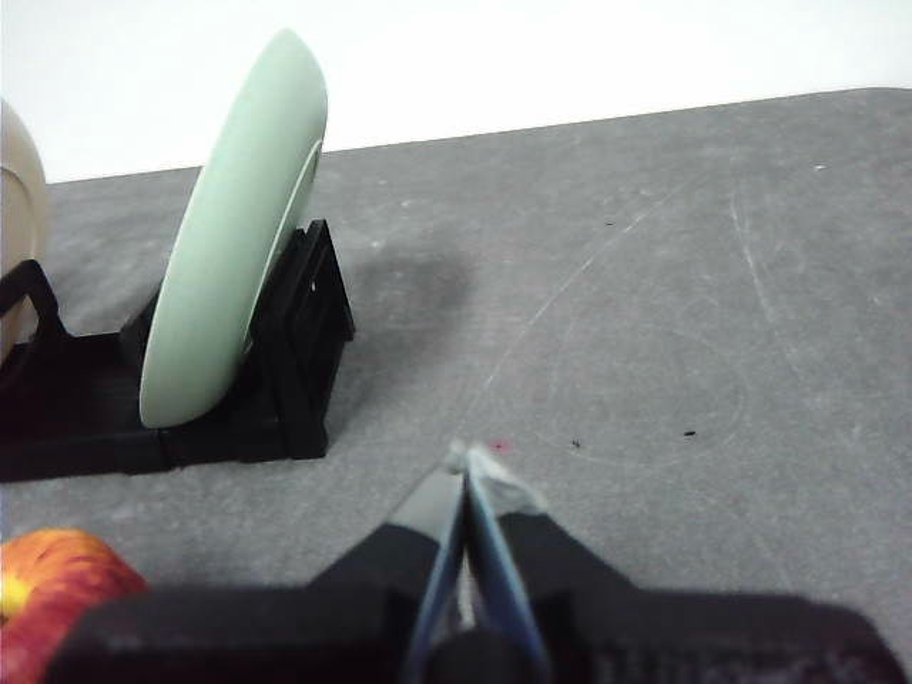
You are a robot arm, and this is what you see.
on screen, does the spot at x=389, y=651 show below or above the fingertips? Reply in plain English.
The spot at x=389, y=651 appears below the fingertips in the shot.
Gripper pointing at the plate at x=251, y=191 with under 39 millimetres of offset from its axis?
nope
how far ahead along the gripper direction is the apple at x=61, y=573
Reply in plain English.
The approach depth from the fingertips to the apple at x=61, y=573 is about 3.9 centimetres.
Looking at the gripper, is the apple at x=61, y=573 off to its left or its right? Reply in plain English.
The apple at x=61, y=573 is positioned to the gripper's left.
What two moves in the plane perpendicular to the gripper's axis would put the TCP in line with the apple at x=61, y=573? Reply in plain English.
Aligning the claw with the apple at x=61, y=573 in the tool frame takes 12.1 centimetres to the left and 6.2 centimetres down.
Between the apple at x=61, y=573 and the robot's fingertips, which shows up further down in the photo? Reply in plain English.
In the photo, the apple at x=61, y=573 appears further down.
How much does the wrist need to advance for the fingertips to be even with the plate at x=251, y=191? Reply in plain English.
Looking down the gripper's axis, the fingertips are behind the plate at x=251, y=191 by 12.6 centimetres.
